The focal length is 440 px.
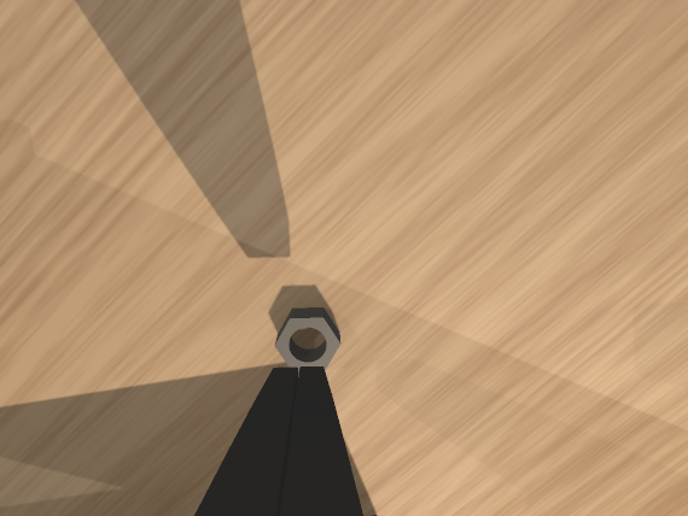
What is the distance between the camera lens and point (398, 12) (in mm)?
135

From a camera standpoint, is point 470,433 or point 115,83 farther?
point 470,433

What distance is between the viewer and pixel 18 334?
0.155m

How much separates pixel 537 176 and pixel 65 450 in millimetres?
197

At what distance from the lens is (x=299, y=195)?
14.7cm

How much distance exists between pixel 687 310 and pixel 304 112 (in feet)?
0.506

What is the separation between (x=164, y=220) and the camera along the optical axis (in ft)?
0.483

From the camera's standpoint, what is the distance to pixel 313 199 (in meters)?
0.147

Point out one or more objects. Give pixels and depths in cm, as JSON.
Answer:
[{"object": "nut", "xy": [305, 355], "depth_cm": 15.5}]

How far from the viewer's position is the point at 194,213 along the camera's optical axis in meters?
0.147

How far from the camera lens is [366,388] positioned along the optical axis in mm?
165

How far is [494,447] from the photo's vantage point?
6.81 inches

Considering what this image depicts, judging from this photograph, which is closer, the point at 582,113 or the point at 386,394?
the point at 582,113

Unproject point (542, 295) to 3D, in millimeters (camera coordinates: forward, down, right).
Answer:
(159, 14, 71)

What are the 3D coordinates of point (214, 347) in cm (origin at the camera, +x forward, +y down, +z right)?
(15.9, 3.2, -4.6)

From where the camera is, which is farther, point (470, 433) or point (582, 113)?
point (470, 433)

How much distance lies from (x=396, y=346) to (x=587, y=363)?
7.2 centimetres

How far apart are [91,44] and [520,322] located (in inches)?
6.64
